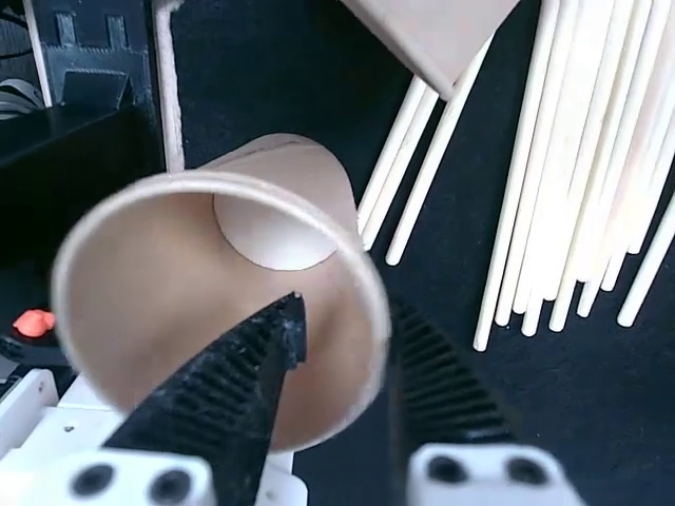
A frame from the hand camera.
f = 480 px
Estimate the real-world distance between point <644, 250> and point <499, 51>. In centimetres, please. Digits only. 10.3
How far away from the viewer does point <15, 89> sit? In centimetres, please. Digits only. 17.2
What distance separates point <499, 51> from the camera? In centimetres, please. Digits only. 16.2
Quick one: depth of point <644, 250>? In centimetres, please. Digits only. 19.5
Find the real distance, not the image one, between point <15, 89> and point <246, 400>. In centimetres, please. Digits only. 15.1
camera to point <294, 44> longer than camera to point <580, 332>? No
